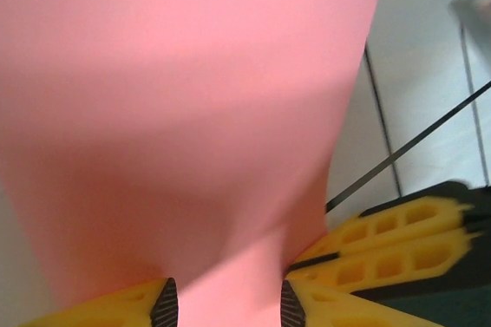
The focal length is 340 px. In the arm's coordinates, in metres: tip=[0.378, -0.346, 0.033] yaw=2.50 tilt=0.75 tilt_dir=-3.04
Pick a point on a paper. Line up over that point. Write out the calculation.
Paper: at (165, 115)
Going straight down, the gripper lands at: (190, 274)
Error right in the image ≈ -0.010 m
Error up in the image ≈ 0.051 m
Image right, in the arm's axes = (cos(yaw), sin(yaw)) = (cos(2.50), sin(2.50)) = (-0.801, 0.598)
Image up, in the arm's axes = (-sin(yaw), cos(yaw)) = (-0.598, -0.801)
Move = error right · image right + error up · image up = -0.010 · (-0.801, 0.598) + 0.051 · (-0.598, -0.801) = (-0.022, -0.047) m
Goal = tip + move = (0.378, -0.346) + (-0.022, -0.047) = (0.356, -0.393) m
Length of the move = √((-0.022)² + (-0.047)²) = 0.052 m
Lined up before moving (within 0.02 m)? 0.052 ≥ 0.02, so no
